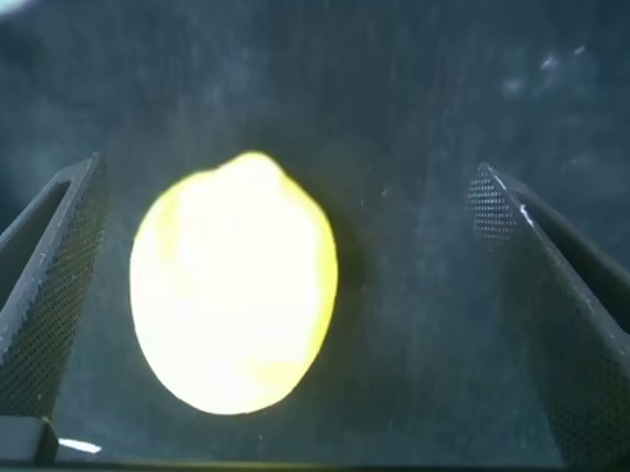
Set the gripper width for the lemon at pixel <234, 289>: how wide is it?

6.0 centimetres

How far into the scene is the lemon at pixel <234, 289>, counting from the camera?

13.9 centimetres

